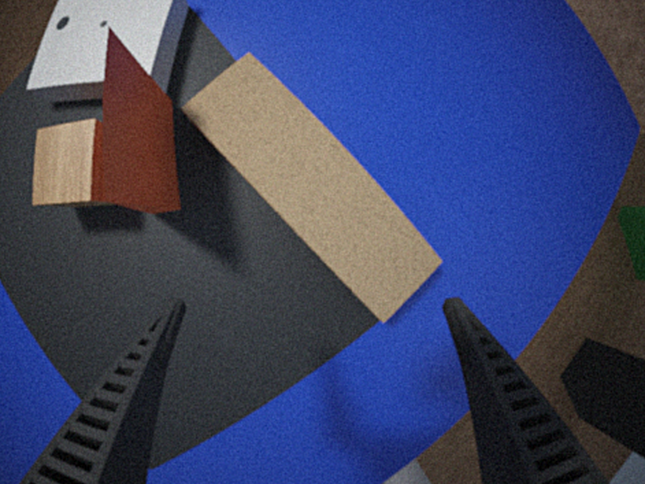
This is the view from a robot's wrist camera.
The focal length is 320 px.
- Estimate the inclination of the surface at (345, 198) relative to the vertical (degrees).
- 90 degrees
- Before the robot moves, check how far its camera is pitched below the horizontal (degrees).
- 80 degrees
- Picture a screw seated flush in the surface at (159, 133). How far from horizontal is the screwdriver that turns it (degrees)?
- 0 degrees
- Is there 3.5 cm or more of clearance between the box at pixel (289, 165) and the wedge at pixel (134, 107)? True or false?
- false
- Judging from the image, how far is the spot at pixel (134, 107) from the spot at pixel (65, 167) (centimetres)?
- 7.9 cm
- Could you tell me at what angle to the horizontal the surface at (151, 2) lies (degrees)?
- 0 degrees
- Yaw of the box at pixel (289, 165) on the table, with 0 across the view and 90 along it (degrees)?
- 47 degrees
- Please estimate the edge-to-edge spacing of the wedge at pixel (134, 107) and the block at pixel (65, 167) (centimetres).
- 1.7 cm
